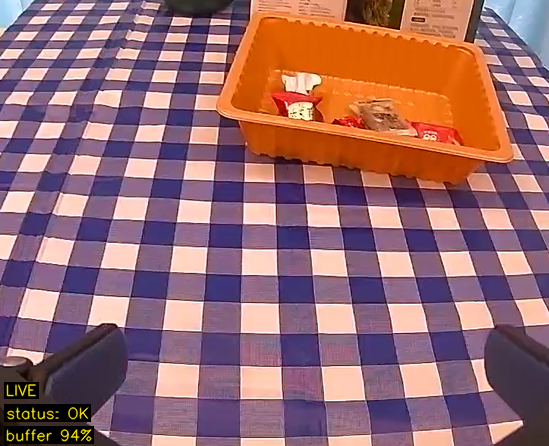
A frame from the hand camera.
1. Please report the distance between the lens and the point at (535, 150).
Around 57.9 centimeters.
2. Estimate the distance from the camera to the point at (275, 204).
Around 48.9 centimeters.
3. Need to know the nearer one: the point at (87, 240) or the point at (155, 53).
The point at (87, 240).
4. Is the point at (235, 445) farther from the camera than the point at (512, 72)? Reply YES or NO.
NO.
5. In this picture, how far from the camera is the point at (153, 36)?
Around 70.2 centimeters.
